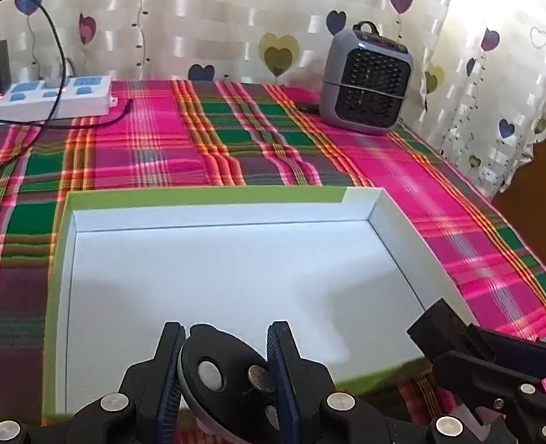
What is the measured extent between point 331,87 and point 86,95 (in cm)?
29.2

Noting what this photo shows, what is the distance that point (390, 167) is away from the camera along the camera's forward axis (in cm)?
41.2

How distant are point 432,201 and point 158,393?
368mm

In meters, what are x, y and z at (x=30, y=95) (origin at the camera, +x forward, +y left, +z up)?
(0.328, 0.271, 0.151)

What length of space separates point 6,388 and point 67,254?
9.0 centimetres

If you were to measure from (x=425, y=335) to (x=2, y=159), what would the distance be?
14.44 inches

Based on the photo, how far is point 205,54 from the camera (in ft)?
1.65

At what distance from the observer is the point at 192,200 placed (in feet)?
0.79

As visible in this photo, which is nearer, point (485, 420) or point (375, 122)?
point (485, 420)

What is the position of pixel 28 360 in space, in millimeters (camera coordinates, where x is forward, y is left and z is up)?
(148, 127, -72)

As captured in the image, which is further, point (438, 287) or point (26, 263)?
point (438, 287)

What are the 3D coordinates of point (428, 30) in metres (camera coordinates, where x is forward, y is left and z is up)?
(0.545, -0.290, 0.344)

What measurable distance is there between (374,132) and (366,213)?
0.21 metres

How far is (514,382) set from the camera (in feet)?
0.38

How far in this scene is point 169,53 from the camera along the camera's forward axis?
1.582 ft

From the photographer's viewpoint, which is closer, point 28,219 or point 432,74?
point 28,219

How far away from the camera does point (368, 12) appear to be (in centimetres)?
55.8

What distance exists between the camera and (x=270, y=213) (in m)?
0.27

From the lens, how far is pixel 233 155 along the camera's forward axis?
13.65 inches

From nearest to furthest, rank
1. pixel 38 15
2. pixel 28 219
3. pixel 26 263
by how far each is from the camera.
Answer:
pixel 26 263, pixel 28 219, pixel 38 15

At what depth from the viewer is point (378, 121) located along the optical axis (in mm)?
453

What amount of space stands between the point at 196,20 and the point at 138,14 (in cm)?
8.7

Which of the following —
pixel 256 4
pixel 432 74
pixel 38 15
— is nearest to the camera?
pixel 38 15
